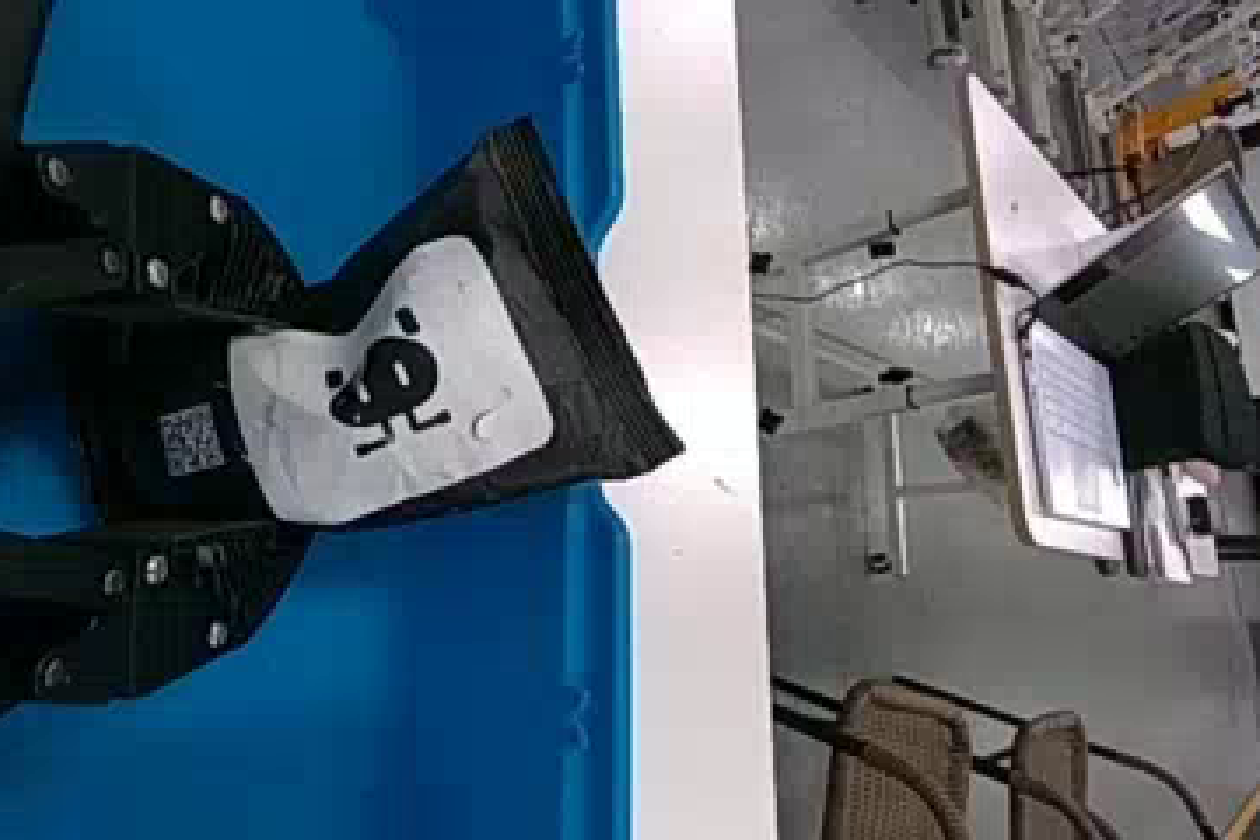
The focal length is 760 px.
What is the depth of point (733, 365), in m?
0.380
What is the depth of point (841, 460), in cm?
202.6
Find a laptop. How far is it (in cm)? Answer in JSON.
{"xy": [1188, 253], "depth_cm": 90.6}
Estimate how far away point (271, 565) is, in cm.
16.8
